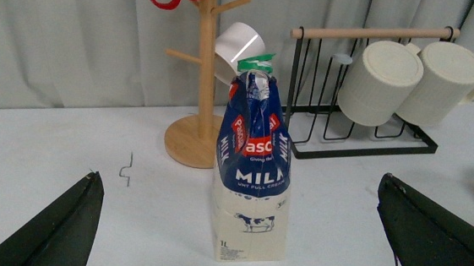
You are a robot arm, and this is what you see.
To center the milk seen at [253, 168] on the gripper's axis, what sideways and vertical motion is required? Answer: Right 1.2 inches, down 4.2 inches.
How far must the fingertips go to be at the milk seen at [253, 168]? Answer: Approx. 6.7 inches.
